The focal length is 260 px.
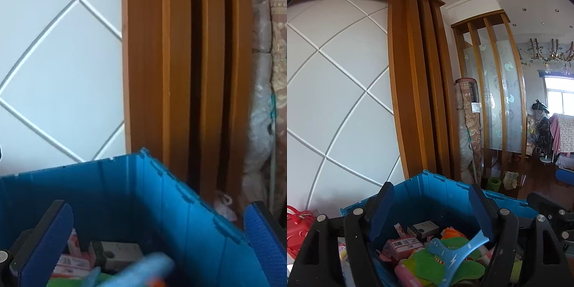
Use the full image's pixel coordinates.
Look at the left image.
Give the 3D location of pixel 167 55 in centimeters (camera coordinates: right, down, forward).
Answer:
(7.1, -27.3, 75.8)

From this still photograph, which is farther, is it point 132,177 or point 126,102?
point 126,102

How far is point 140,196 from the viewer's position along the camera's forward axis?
0.62 m

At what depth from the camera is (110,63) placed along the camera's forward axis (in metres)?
0.83

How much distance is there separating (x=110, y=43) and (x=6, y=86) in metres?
0.37

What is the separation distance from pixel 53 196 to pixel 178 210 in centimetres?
29.3

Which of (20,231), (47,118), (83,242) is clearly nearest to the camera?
(20,231)

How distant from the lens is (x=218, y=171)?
104.8 centimetres

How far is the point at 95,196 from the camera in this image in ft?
1.99

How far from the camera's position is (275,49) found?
0.94 metres

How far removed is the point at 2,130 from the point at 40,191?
0.34 meters

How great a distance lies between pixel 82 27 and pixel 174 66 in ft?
1.07

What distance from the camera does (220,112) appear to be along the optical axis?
0.89 meters

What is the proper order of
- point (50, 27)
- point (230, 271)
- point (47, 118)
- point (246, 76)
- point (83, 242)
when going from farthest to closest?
point (246, 76) → point (47, 118) → point (50, 27) → point (83, 242) → point (230, 271)

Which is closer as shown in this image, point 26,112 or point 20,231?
point 20,231

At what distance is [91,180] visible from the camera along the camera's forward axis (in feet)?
1.94

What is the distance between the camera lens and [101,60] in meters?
0.81

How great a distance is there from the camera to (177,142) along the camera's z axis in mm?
861

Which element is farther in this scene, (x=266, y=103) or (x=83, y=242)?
(x=266, y=103)

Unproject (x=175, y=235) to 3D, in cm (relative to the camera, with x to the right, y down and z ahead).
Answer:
(6.0, 17.8, 47.1)

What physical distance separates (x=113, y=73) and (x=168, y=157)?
341 mm

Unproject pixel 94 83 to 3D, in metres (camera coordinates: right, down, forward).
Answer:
(-0.165, -0.200, 0.833)

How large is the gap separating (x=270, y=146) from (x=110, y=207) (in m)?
0.74
